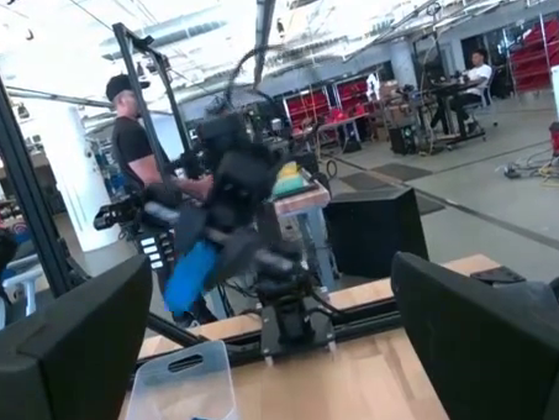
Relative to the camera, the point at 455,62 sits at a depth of 5351 millimetres.
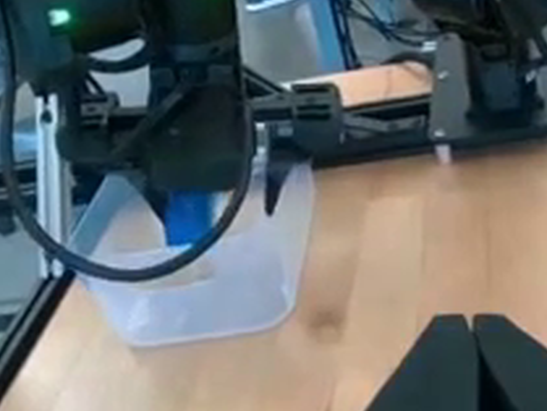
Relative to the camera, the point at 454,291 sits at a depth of 538 millimetres.
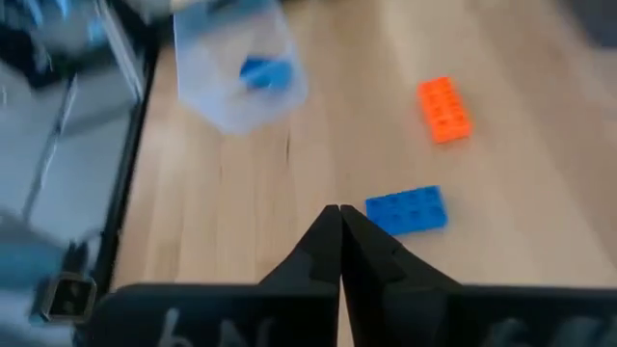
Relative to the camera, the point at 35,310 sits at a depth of 303 millimetres.
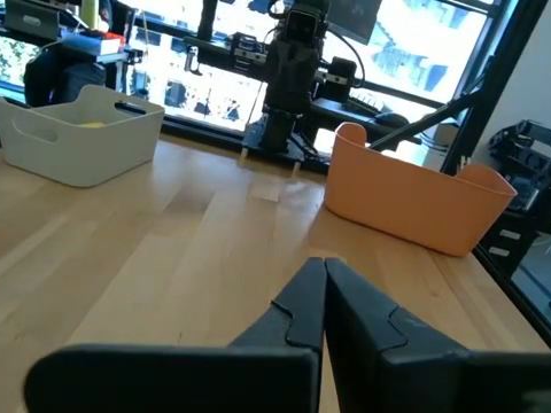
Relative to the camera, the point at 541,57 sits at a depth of 2631 millimetres.
